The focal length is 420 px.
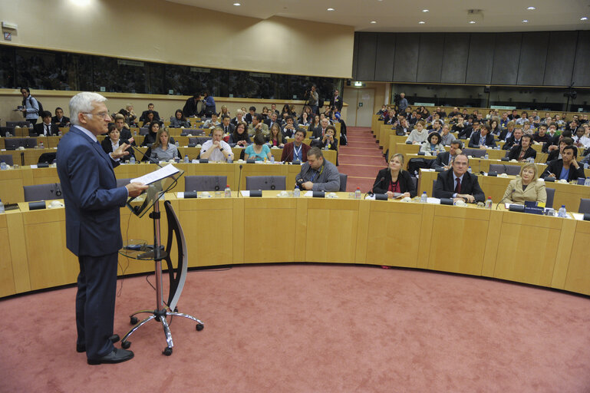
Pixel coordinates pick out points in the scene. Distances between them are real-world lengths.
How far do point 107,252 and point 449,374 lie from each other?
242 centimetres

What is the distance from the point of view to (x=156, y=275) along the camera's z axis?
10.3ft

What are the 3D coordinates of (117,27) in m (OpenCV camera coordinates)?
(-5.44, -5.19, 12.92)

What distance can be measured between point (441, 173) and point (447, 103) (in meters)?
16.8

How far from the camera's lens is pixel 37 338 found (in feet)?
10.3

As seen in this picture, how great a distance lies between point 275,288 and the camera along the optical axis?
4117 millimetres

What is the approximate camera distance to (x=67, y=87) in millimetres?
12203

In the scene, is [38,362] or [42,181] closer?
[38,362]

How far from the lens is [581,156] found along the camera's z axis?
9844 millimetres

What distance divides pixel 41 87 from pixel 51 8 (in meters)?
2.13

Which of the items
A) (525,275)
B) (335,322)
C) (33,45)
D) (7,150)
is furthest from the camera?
(33,45)

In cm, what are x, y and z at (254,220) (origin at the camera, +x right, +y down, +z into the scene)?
(-44, 26, 457)

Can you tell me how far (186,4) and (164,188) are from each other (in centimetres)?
1356

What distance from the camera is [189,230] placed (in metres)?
4.35

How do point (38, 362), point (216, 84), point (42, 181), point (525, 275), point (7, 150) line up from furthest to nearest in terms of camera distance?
point (216, 84) > point (7, 150) > point (42, 181) > point (525, 275) > point (38, 362)

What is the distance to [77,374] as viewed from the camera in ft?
9.00

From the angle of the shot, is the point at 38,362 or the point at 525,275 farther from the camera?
the point at 525,275

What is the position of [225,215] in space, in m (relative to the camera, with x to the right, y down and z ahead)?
(-0.74, 0.20, 4.46)

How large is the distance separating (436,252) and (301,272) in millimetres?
1509

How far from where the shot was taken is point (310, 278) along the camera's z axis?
438 cm

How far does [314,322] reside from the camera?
3482mm

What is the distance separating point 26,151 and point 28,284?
4.58 m
